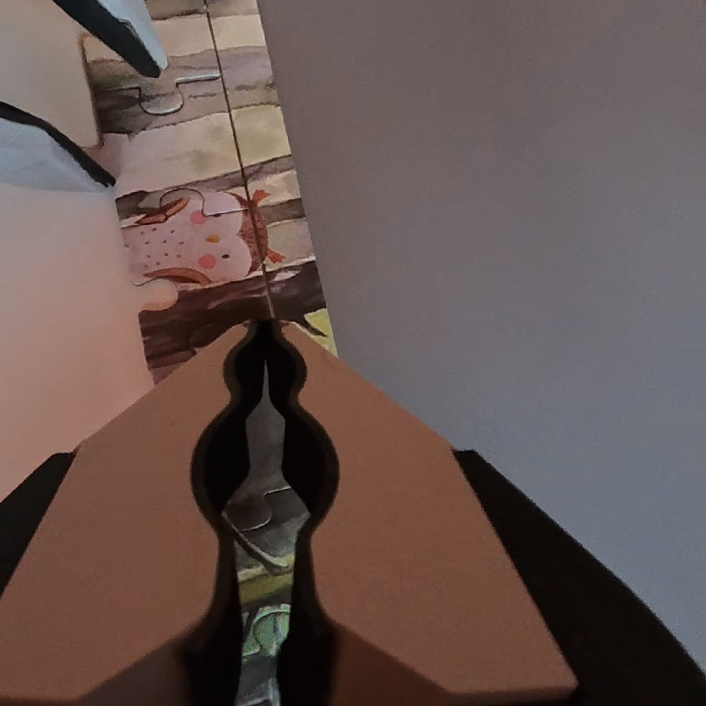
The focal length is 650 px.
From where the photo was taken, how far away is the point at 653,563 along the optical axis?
174 mm

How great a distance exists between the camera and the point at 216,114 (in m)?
0.161

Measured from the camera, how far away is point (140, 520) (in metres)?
0.081

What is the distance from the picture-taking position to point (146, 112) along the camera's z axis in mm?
156

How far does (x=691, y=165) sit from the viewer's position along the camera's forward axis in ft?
0.648

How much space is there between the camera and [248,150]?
16.2 centimetres

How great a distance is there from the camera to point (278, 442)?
0.498 ft

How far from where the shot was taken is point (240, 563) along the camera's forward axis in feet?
0.473
